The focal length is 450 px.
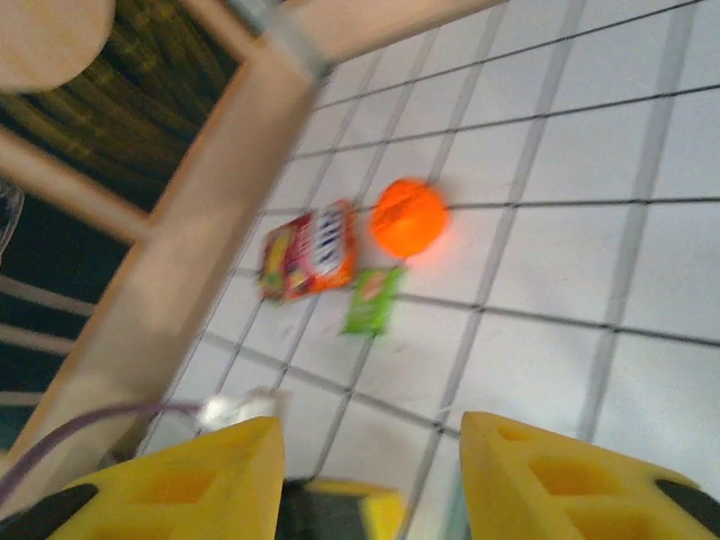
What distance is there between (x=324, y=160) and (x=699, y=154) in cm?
43.9

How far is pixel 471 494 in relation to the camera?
0.275 ft

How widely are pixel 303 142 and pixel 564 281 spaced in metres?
0.492

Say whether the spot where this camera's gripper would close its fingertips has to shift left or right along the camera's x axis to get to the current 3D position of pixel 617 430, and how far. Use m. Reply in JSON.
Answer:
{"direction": "right", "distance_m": 0.153}

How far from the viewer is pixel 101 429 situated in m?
0.623

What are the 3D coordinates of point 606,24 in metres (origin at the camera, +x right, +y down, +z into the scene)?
(0.236, -0.239, 0.420)

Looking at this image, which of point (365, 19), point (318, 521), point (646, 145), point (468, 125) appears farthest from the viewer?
point (365, 19)

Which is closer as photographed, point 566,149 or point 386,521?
point 386,521

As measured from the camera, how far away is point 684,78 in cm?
34.5

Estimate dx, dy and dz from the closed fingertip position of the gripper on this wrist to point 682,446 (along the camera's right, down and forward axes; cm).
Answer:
(17.6, 6.0, 14.9)

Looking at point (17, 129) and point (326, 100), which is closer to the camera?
point (17, 129)

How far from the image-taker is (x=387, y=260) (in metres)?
0.451

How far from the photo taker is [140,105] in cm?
62.6

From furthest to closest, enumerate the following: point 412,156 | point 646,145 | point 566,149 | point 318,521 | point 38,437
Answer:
1. point 38,437
2. point 412,156
3. point 566,149
4. point 646,145
5. point 318,521

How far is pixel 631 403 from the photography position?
0.875ft

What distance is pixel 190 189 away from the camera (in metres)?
0.684

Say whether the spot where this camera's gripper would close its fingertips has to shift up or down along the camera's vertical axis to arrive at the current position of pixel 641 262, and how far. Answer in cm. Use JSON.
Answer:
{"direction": "up", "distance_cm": 4.3}

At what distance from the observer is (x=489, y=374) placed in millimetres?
331

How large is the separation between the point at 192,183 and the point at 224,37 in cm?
24.2

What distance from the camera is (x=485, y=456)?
0.243 ft

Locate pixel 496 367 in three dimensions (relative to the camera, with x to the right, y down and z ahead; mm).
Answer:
(102, 69, 330)

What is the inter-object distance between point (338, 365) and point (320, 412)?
47mm

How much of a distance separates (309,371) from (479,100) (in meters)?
0.342

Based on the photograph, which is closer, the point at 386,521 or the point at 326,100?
the point at 386,521

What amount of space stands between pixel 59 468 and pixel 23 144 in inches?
16.67

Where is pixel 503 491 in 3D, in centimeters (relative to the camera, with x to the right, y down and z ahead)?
(2.1, 3.2, 6.5)

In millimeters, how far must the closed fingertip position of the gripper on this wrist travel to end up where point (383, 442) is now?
286
